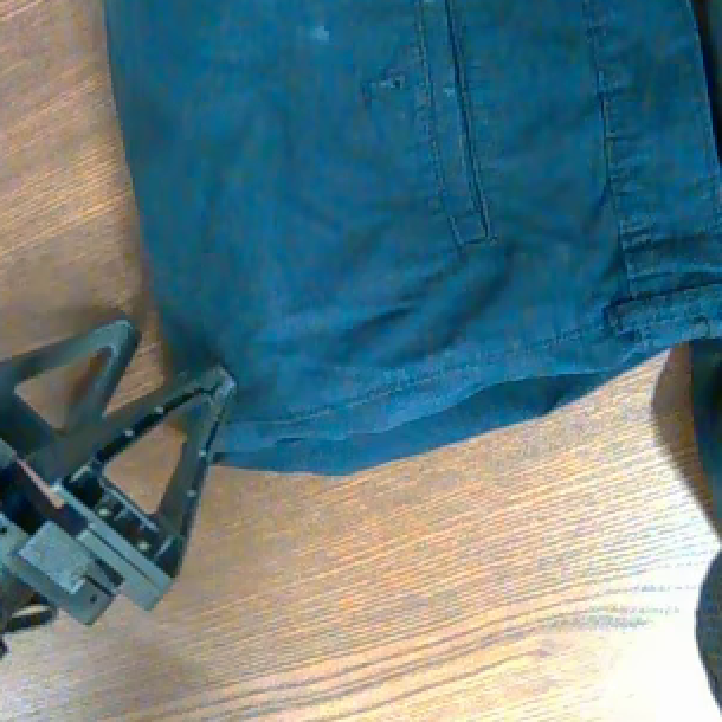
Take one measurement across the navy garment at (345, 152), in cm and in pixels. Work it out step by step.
Actual size ≈ 23.6 cm
Opposite edges: (135, 187), (705, 94)
Apparent size = √((705 - 135)² + (187 - 94)²) = 578 px
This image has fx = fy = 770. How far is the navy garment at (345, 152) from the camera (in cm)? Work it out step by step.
Depth = focal length × actual size / apparent size = 770 × 23.6 / 578 = 31.4 cm
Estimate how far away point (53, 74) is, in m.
0.392
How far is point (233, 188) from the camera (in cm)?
30.3
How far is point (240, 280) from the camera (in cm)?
30.5
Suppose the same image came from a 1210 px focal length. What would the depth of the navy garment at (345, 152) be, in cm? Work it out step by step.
Depth = focal length × actual size / apparent size = 1210 × 23.6 / 578 = 49.4 cm
